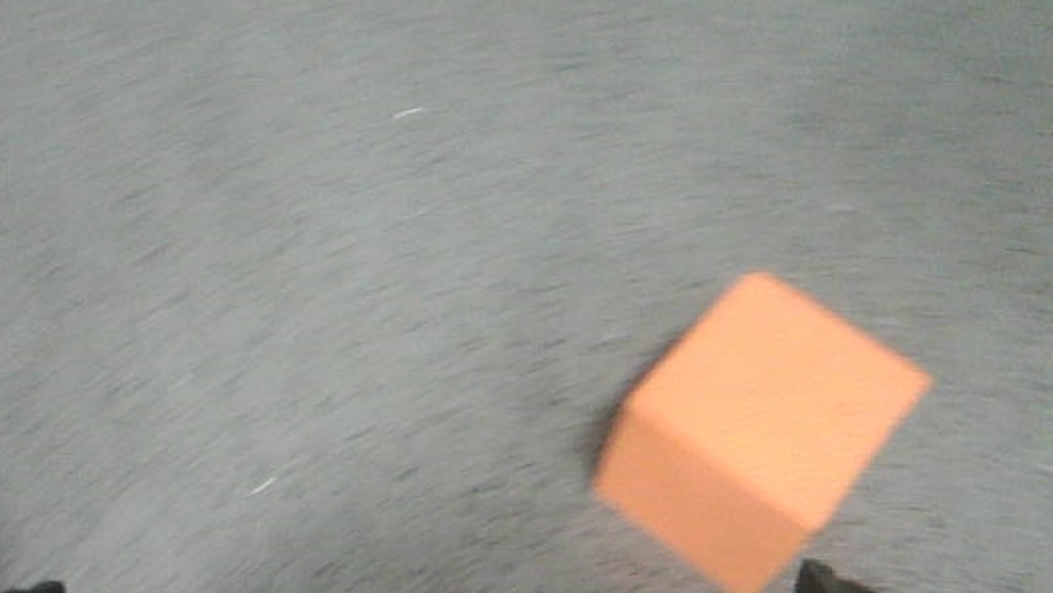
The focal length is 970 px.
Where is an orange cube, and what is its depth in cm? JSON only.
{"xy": [747, 435], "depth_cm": 26.3}
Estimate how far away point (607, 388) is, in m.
0.342
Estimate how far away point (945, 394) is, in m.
0.338
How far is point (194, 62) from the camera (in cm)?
42.0
